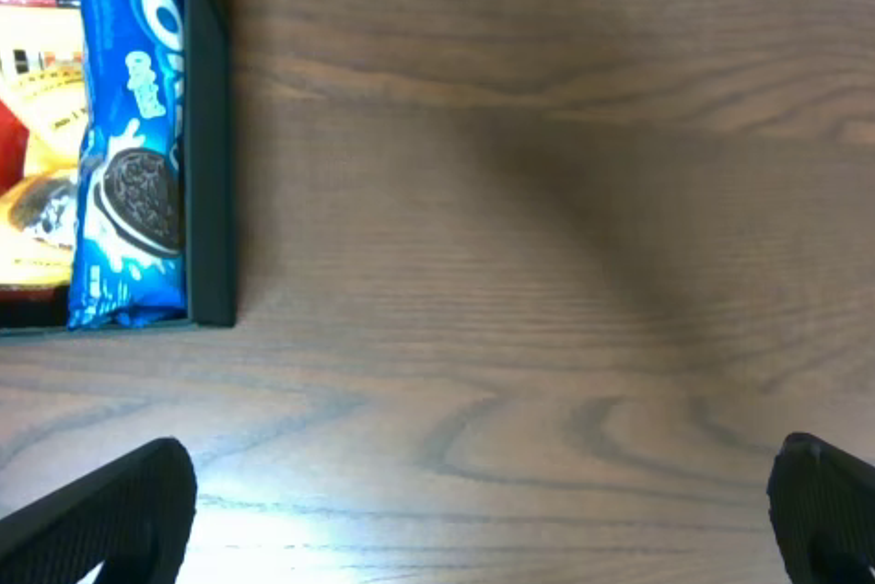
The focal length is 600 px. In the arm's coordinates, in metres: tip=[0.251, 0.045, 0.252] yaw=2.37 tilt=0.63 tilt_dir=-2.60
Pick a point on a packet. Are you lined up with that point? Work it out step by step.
Packet: pixel (128, 255)
Going straight down, the gripper lands at: (394, 400)
Error right in the picture ≈ -0.114 m
Error up in the picture ≈ 0.062 m
Picture right, in the arm's axes = (cos(yaw), sin(yaw)) = (cos(2.37), sin(2.37)) = (-0.717, 0.697)
Picture up, in the arm's axes = (-sin(yaw), cos(yaw)) = (-0.697, -0.717)
Move = error right × picture right + error up × picture up = -0.114 × (-0.717, 0.697) + 0.062 × (-0.697, -0.717) = (0.039, -0.124) m
Target = tip + move = (0.251, 0.045) + (0.039, -0.124) = (0.290, -0.079) m
Length of the move = √(0.039² + (-0.124)²) = 0.130 m
Lined up (within 0.02 m)? 0.130 ≥ 0.02, so no
